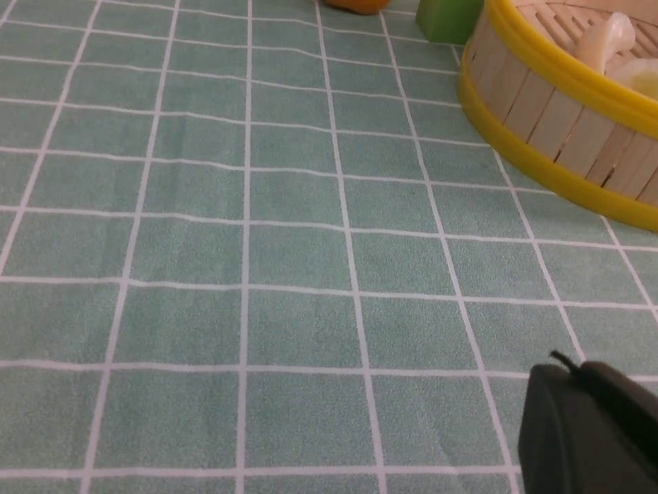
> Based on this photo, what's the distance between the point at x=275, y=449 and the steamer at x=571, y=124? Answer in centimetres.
about 22.2 centimetres
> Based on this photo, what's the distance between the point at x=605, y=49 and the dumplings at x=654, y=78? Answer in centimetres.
about 4.1 centimetres
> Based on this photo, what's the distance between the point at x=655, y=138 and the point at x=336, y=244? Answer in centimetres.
about 16.2 centimetres
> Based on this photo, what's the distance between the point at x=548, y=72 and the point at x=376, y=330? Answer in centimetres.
about 16.5 centimetres
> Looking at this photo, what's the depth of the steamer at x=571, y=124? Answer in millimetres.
about 319 millimetres
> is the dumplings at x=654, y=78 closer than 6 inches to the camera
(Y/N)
N
